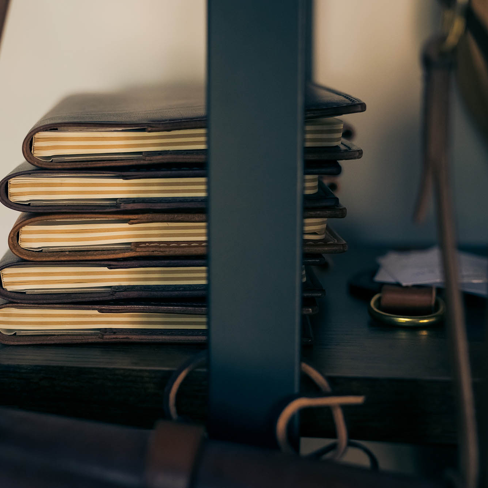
[request] Please determine how far apart the leather-bound notebook at pixel (160, 127) and the gold metal ring at pixel (406, 318) are. Answer in cm. Leave out the unit.
[reply] 13.6
[request] Please determine how far apart the stack of leather notebooks at pixel (136, 216) and pixel (84, 172) are. Answer in cm. Leave out the unit.
[reply] 2.8
[request] Please determine how far apart pixel (152, 204) and pixel (241, 307) are. Answer in cm. Leave out the unit.
[reply] 7.4
